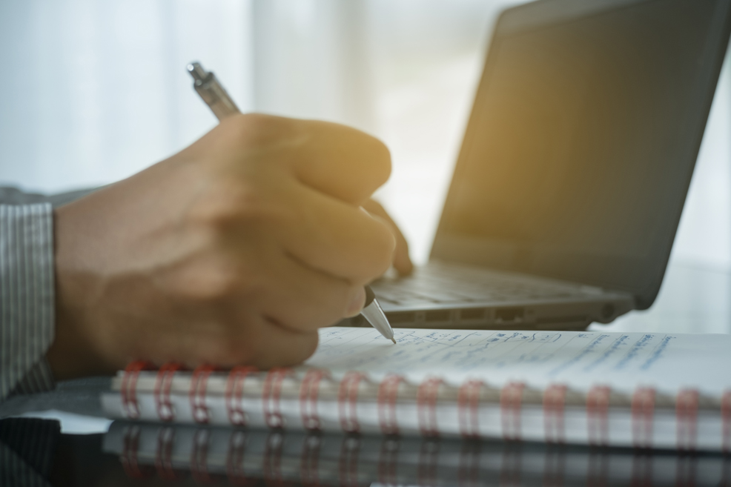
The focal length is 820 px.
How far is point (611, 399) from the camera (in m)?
0.27
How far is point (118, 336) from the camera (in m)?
0.33
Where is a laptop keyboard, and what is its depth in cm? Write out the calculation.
Position in the image: (467, 287)
Endpoints: (372, 287), (586, 293)
Size in pixels = sqrt((586 - 372)**2 + (293 - 287)**2) = 214 px
True size ~ 14.6 cm
Distance = focal length * true size / size in pixels = 820 * 14.6 / 214 = 55.9 cm
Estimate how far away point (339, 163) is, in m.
0.33
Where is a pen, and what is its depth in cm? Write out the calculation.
Position in the image: (230, 109)
Endpoints: (192, 62), (394, 342)
Size in pixels = sqrt((394 - 192)**2 + (342 - 62)**2) = 345 px
True size ~ 15.4 cm
Distance = focal length * true size / size in pixels = 820 * 15.4 / 345 = 36.6 cm
